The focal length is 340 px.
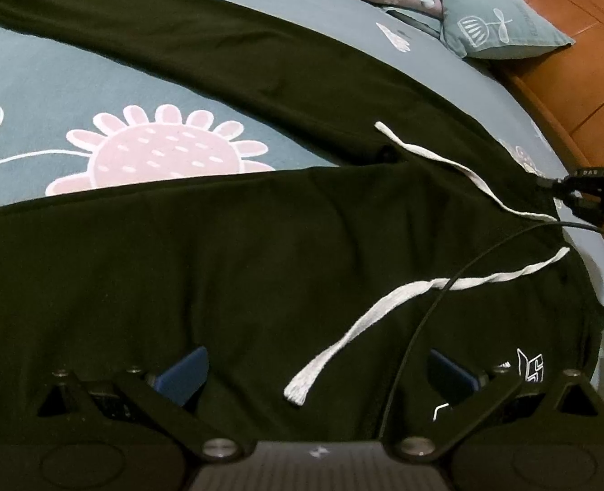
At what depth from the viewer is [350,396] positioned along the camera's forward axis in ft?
0.511

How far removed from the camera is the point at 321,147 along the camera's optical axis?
262 millimetres

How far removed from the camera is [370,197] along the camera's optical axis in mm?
229

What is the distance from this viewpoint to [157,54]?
0.828 ft

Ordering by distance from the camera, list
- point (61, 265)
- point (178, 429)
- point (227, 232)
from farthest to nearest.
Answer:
point (227, 232) → point (61, 265) → point (178, 429)

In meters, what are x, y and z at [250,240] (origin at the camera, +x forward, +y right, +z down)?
(0.184, -0.028, -0.003)

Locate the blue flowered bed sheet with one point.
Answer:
(51,91)

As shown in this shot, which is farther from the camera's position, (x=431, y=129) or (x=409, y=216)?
(x=431, y=129)

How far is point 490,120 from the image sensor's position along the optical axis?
1.790ft

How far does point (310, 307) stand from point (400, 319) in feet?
0.191

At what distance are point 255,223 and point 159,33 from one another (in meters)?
0.259

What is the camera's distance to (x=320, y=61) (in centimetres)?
35.2

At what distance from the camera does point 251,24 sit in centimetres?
35.6

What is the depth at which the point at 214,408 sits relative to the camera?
5.20 inches

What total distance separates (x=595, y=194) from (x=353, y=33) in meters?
0.450

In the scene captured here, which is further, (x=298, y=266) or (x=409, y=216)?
(x=409, y=216)

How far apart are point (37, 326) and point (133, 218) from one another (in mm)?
76

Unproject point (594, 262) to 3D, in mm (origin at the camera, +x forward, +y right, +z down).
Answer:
(444, 536, 20)
